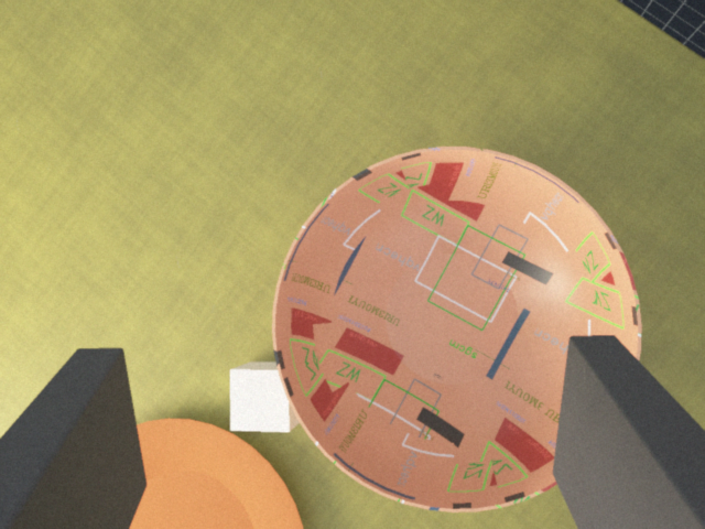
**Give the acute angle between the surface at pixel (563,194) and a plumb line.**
6°

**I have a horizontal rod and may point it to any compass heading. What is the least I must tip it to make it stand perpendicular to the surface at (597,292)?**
30°

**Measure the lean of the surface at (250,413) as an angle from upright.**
90°

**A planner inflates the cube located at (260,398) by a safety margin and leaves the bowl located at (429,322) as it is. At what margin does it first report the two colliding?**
1.7 centimetres

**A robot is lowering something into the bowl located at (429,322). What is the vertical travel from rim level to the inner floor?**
8.6 centimetres

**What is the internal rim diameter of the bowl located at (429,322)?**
21.3 centimetres

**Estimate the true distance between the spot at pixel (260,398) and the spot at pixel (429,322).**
13.3 centimetres

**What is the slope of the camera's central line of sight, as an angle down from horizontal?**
80°

